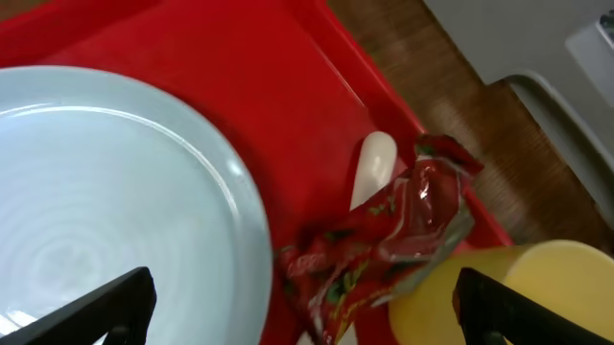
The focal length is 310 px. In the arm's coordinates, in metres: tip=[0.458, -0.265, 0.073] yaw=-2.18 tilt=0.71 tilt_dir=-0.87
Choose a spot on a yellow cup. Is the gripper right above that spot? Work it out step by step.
Yellow cup: pixel (566, 283)
Spot straight below the gripper: (278, 269)
Error right in the picture ≈ 0.116 m
Error up in the picture ≈ -0.003 m
Picture right, in the arm's axes = (cos(yaw), sin(yaw)) = (cos(-2.18), sin(-2.18)) = (-0.572, -0.820)
Picture up, in the arm's axes = (-sin(yaw), cos(yaw)) = (0.820, -0.572)
Move = error right * picture right + error up * picture up = 0.116 * (-0.572, -0.820) + (-0.003) * (0.820, -0.572) = (-0.069, -0.093) m
New position = tip + move = (0.458, -0.265) + (-0.069, -0.093) = (0.389, -0.358) m
Length of the move = sqrt((-0.069)^2 + (-0.093)^2) = 0.116 m
Lined up (within 0.02 m)? 0.116 >= 0.02, so no
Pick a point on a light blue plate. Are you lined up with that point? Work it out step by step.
Light blue plate: pixel (106, 192)
Spot straight below the gripper: (278, 269)
Error right in the picture ≈ -0.086 m
Error up in the picture ≈ 0.036 m
Picture right, in the arm's axes = (cos(yaw), sin(yaw)) = (cos(-2.18), sin(-2.18)) = (-0.572, -0.820)
Picture up, in the arm's axes = (-sin(yaw), cos(yaw)) = (0.820, -0.572)
Move = error right * picture right + error up * picture up = -0.086 * (-0.572, -0.820) + 0.036 * (0.820, -0.572) = (0.079, 0.050) m
New position = tip + move = (0.458, -0.265) + (0.079, 0.050) = (0.537, -0.215) m
Length of the move = sqrt(0.079^2 + 0.050^2) = 0.093 m
Lined up (within 0.02 m)? 0.093 >= 0.02, so no
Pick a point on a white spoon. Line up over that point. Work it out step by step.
White spoon: pixel (372, 165)
Spot straight below the gripper: (278, 269)
Error right in the picture ≈ 0.054 m
Error up in the picture ≈ 0.057 m
Picture right, in the arm's axes = (cos(yaw), sin(yaw)) = (cos(-2.18), sin(-2.18)) = (-0.572, -0.820)
Picture up, in the arm's axes = (-sin(yaw), cos(yaw)) = (0.820, -0.572)
Move = error right * picture right + error up * picture up = 0.054 * (-0.572, -0.820) + 0.057 * (0.820, -0.572) = (0.016, -0.077) m
New position = tip + move = (0.458, -0.265) + (0.016, -0.077) = (0.474, -0.342) m
Length of the move = sqrt(0.016^2 + (-0.077)^2) = 0.079 m
Lined up already (within 0.02 m)? 0.079 >= 0.02, so no
